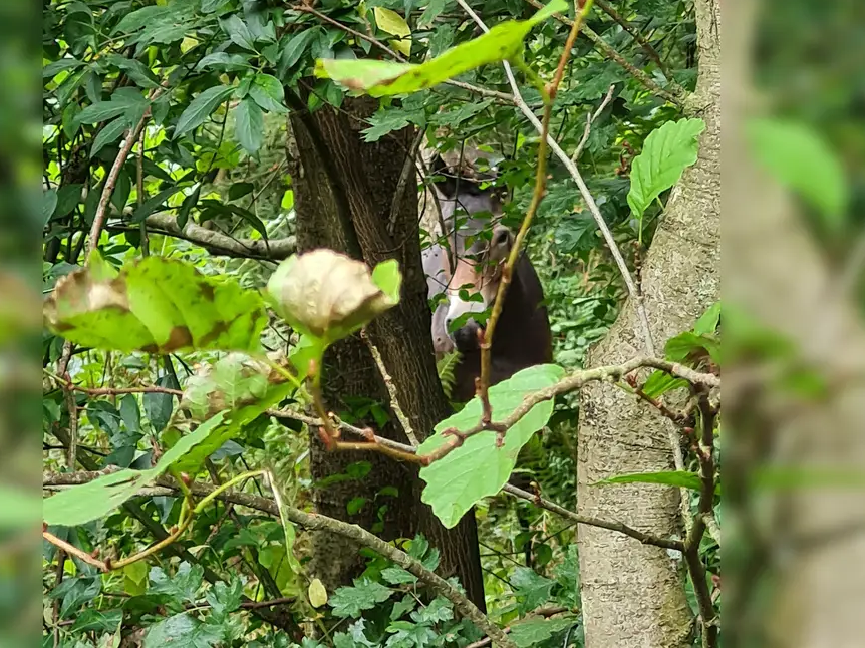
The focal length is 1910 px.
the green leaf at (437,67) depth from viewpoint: 63 cm
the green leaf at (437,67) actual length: 8 cm
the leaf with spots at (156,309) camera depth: 66 cm
